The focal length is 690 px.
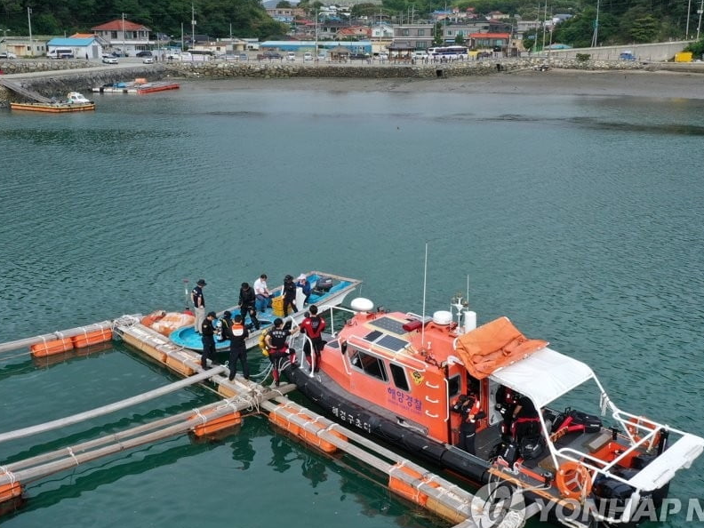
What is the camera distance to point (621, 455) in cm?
1135

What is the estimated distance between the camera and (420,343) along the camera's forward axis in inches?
532

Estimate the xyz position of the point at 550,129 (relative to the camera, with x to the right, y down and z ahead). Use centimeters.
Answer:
(1644, -1115, 5669)

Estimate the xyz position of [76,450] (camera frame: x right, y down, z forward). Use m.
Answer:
(-5.35, 3.61, 13.38)

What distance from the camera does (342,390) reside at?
15.0 m

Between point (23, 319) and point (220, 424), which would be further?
point (23, 319)

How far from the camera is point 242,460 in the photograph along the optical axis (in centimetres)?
1417

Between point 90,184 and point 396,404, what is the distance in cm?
2926

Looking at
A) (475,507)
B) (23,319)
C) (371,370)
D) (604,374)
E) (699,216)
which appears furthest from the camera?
(699,216)

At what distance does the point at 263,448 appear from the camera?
14555mm

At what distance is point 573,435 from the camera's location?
12595mm

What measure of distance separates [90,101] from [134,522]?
2671 inches

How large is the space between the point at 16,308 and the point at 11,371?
407 centimetres

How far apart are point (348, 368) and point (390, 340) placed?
54.1 inches

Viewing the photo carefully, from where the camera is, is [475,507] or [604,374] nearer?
[475,507]

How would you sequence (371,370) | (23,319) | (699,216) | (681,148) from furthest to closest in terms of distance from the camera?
(681,148) > (699,216) > (23,319) > (371,370)

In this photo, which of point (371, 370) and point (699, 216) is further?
point (699, 216)

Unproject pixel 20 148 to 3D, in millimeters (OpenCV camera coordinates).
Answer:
(-23334, -8090, 47923)

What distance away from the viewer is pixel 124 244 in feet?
89.5

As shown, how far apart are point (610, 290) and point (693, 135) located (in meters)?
36.7

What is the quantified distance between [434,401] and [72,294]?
47.1 feet

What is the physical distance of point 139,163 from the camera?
142ft

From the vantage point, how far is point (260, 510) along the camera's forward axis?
1270cm
